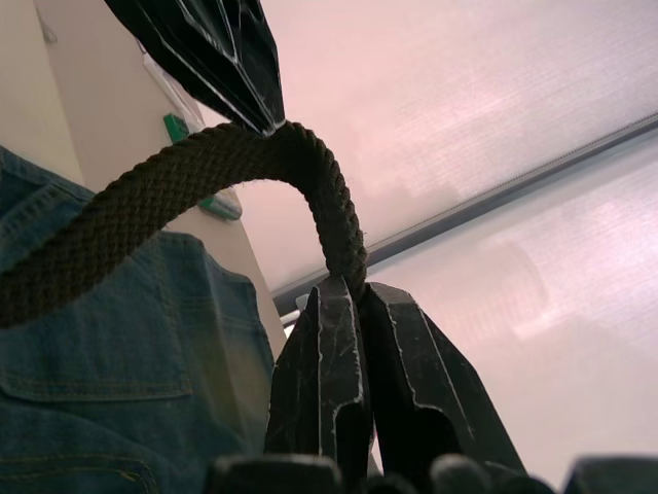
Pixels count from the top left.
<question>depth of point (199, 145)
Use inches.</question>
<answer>Roughly 4 in from the viewpoint.</answer>
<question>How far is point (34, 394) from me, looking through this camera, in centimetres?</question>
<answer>18 cm.</answer>
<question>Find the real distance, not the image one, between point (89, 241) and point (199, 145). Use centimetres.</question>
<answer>They're about 4 cm apart.</answer>
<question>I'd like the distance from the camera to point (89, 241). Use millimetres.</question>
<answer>Its depth is about 107 mm.</answer>
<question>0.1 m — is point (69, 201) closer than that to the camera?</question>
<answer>no</answer>
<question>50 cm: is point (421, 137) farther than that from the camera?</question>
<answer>yes</answer>
